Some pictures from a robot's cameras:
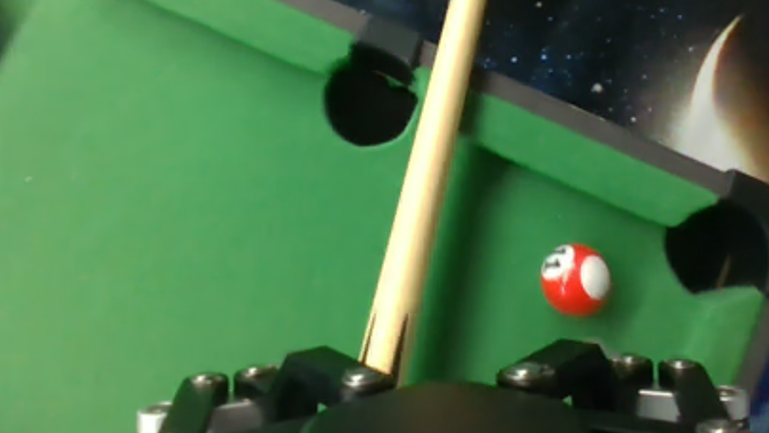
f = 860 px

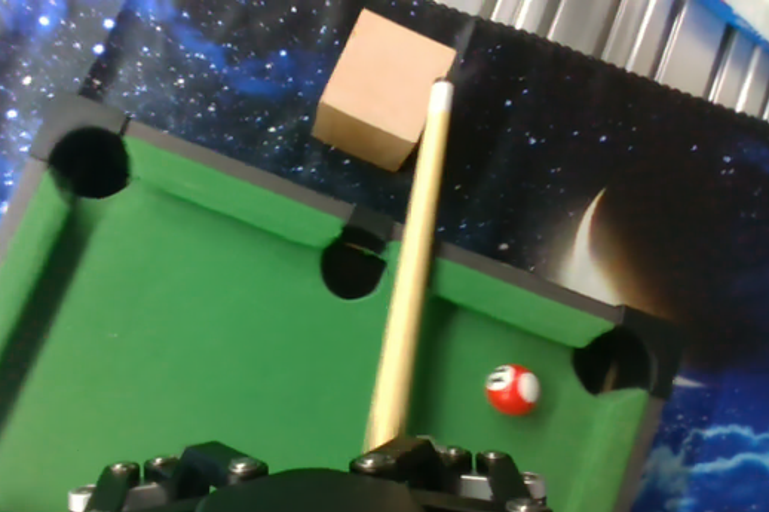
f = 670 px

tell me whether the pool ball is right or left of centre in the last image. right
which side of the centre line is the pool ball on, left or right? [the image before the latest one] right
